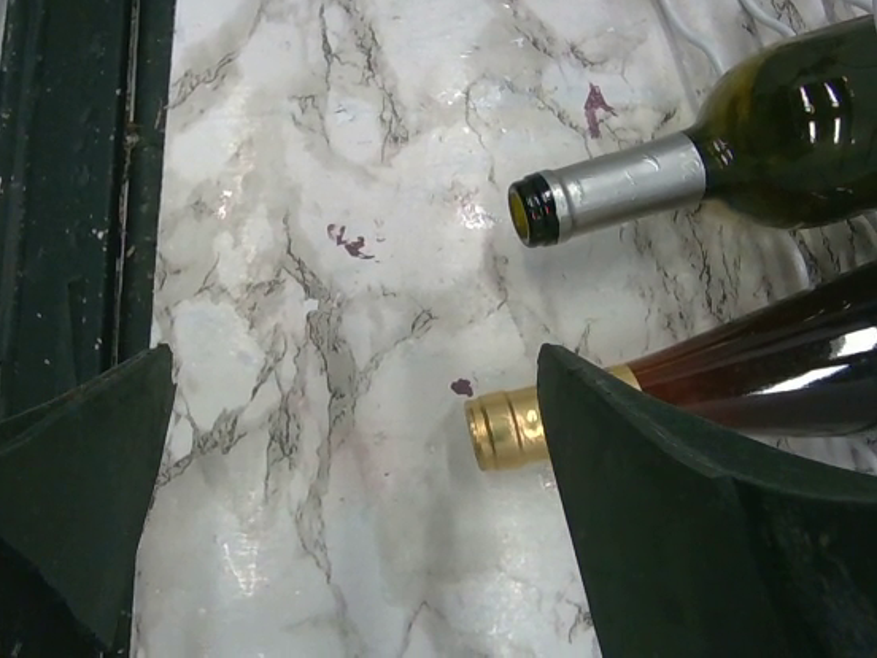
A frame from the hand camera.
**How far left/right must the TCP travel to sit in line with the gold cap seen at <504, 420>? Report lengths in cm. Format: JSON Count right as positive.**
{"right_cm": 5.2}

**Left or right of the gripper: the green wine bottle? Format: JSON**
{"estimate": "right"}

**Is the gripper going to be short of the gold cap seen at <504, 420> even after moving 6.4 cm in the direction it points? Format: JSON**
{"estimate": false}

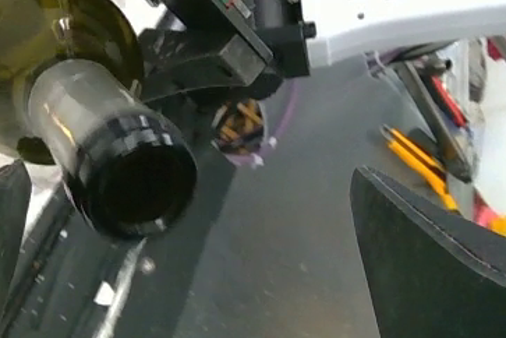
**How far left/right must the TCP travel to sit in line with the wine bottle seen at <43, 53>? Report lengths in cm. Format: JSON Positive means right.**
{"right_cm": -5.3}

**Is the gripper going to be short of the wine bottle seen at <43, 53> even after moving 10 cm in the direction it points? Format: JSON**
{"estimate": false}

